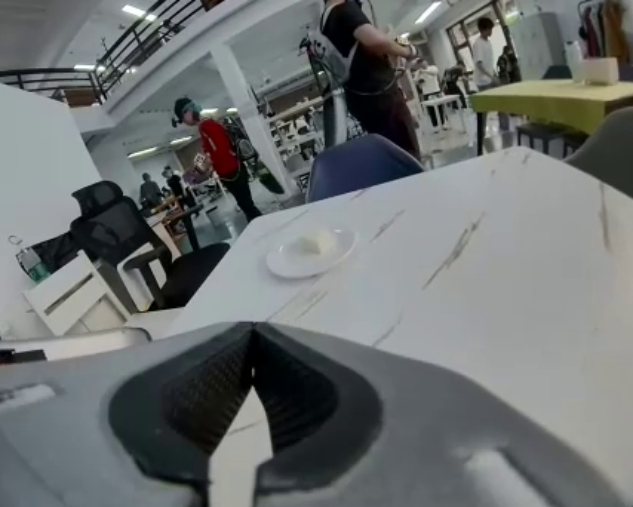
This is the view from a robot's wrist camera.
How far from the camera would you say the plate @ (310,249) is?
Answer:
I'd estimate 35.8 cm.
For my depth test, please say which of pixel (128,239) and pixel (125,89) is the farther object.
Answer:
Pixel (125,89) is further.
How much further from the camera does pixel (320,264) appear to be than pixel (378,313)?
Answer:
The gap is 9.2 cm.
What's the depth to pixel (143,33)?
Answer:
Its depth is about 164.4 cm.
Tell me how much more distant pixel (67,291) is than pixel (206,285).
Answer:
Something like 21.2 cm.
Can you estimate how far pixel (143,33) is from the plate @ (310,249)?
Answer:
Looks like 423.7 cm.
